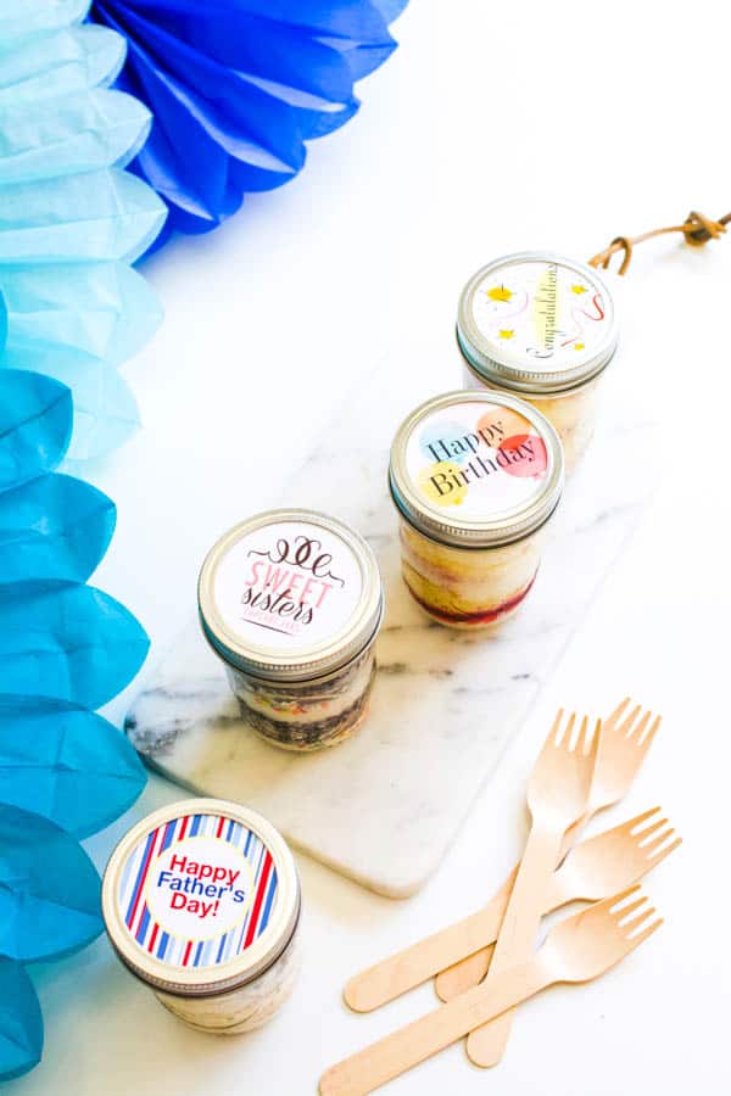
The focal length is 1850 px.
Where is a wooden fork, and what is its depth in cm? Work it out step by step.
Position in the image: (540, 854)
Endpoints: (481, 1063), (574, 713)
Size in the image = sqrt((574 - 481)^2 + (1063 - 713)^2) = 362 px
Physical size: about 15.2 cm
Depth = focal length * physical size / size in the image = 1850 * 15.2 / 362 = 77.7 cm
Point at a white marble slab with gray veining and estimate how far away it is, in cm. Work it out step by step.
Position in the image: (419, 664)
Endpoints: (266, 814), (642, 412)
Size in the image = sqrt((642 - 266)^2 + (814 - 412)^2) = 550 px
Physical size: about 24.3 cm
Depth = focal length * physical size / size in the image = 1850 * 24.3 / 550 = 81.7 cm
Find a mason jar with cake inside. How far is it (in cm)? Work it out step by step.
Position in the image: (206, 913)
Endpoints: (169, 806), (247, 1030)
Size in the image = sqrt((247 - 169)^2 + (1030 - 806)^2) = 237 px
Physical size: about 9.1 cm
Depth = focal length * physical size / size in the image = 1850 * 9.1 / 237 = 71.0 cm
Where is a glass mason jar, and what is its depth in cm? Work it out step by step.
Position in the image: (294, 625)
Endpoints: (277, 510), (313, 749)
Size in the image = sqrt((313 - 277)^2 + (749 - 510)^2) = 242 px
Physical size: about 10.0 cm
Depth = focal length * physical size / size in the image = 1850 * 10.0 / 242 = 76.4 cm
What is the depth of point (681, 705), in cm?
81.5
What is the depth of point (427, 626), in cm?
83.9
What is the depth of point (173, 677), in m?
0.823
